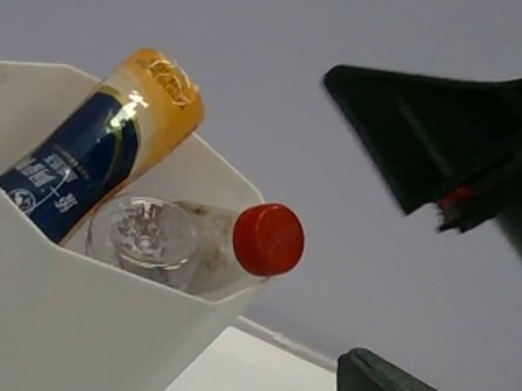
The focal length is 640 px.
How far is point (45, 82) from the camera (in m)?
0.432
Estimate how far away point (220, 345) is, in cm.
80.2
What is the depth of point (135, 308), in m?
0.311
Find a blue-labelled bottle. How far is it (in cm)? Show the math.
Pixel: (145, 109)
Opposite edges: (76, 111), (134, 176)
Apparent span = √((134 - 76)² + (176 - 111)²) = 87 px
True span ≈ 5.3 cm
Depth = focal length × true span / apparent span = 640 × 5.3 / 87 = 39.0 cm
